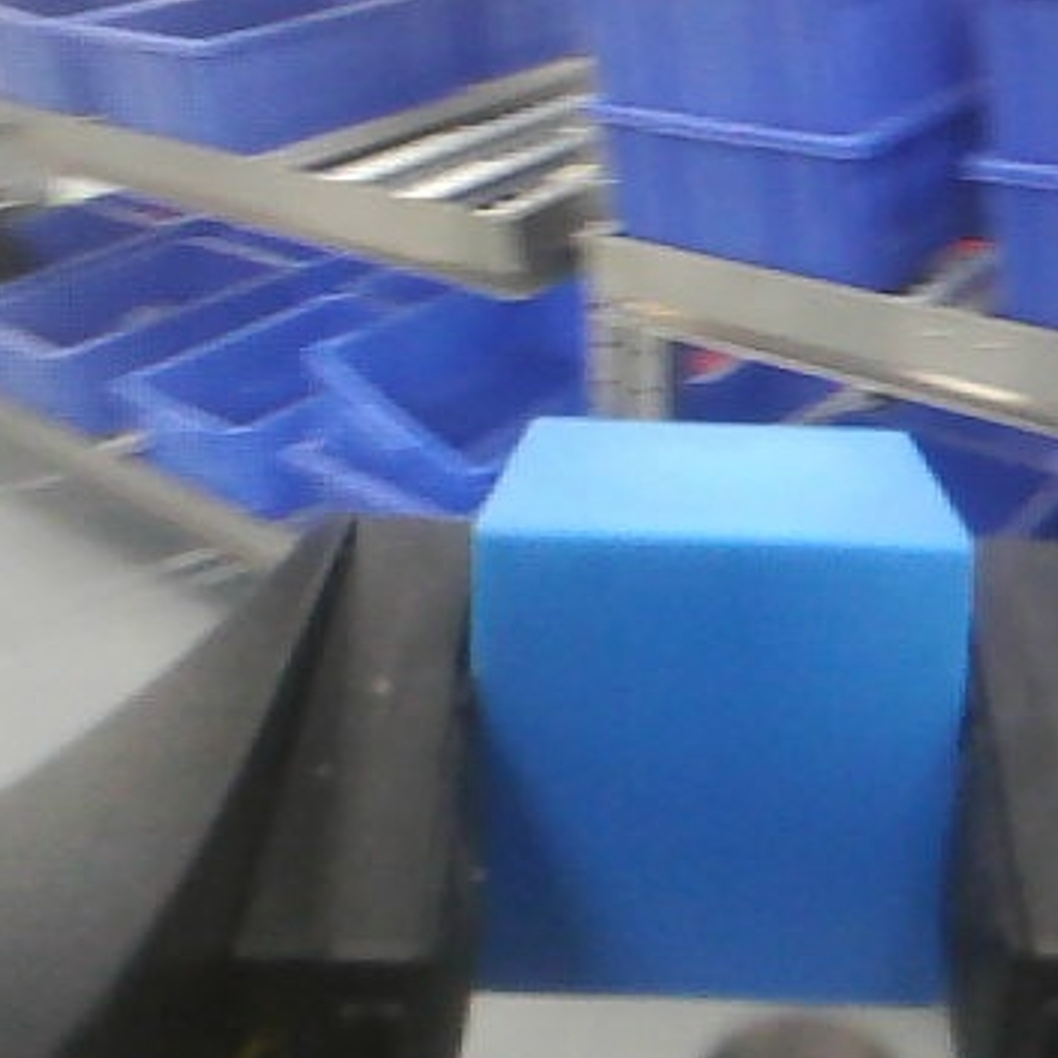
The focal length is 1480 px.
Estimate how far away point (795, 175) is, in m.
1.26
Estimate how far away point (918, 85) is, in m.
1.25
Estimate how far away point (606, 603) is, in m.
0.10
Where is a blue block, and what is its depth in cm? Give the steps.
Pixel: (723, 711)
Edge pixels: (708, 996), (728, 427)
Apparent size = √((728 − 708)² + (996 − 427)²) = 569 px
Actual size ≈ 4.1 cm
Distance = focal length × actual size ÷ apparent size = 1480 × 4.1 ÷ 569 = 10.7 cm
